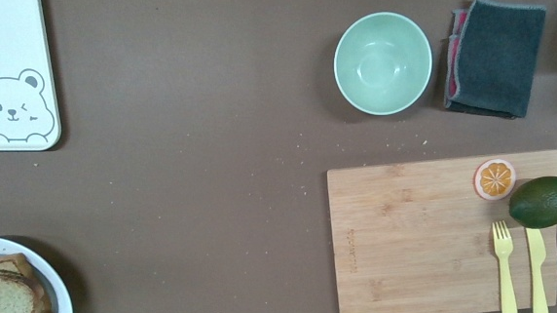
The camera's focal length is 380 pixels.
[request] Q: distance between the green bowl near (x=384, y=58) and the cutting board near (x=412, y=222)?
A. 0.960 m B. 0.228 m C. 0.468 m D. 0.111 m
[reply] B. 0.228 m
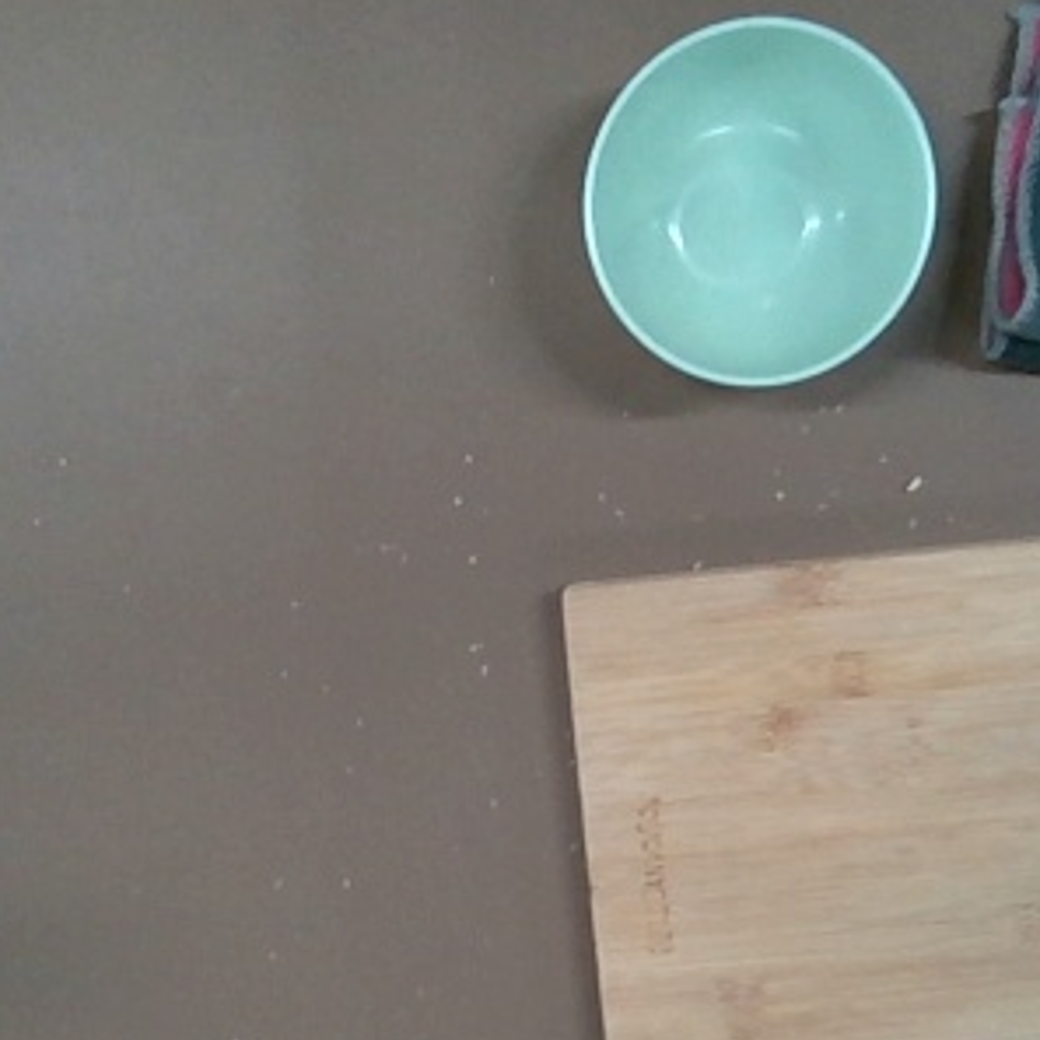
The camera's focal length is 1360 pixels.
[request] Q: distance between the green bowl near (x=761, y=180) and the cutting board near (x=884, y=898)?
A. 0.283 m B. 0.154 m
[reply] A. 0.283 m
